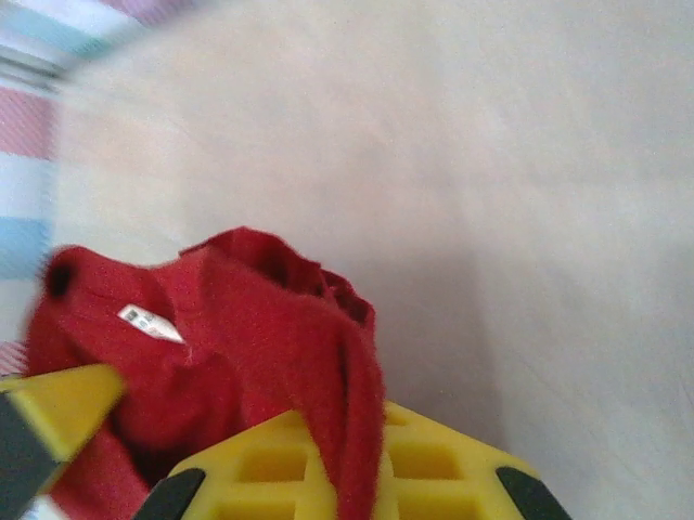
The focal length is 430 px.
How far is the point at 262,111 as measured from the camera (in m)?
0.30

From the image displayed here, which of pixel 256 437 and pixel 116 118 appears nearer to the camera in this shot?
pixel 256 437

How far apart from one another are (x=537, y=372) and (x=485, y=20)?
0.17m

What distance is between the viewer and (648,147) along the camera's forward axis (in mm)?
161

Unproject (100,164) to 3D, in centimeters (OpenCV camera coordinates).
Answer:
(-27.0, -10.9, 47.3)

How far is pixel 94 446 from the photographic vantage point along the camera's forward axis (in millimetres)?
186

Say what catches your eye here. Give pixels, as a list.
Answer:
- t-shirt (282, 336)

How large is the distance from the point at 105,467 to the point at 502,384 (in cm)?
18.0

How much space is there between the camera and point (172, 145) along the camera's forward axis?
0.38 metres

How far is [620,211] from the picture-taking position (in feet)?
0.55

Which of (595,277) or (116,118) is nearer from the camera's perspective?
(595,277)

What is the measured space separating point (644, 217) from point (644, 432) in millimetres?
82

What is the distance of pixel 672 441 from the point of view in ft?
0.51

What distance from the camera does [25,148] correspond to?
0.59 meters

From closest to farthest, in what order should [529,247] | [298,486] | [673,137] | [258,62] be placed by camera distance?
1. [298,486]
2. [673,137]
3. [529,247]
4. [258,62]

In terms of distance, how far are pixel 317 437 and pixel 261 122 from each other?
26.7 cm

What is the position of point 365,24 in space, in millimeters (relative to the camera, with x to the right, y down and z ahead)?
(14, -137, 245)

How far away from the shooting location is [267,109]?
0.977 ft
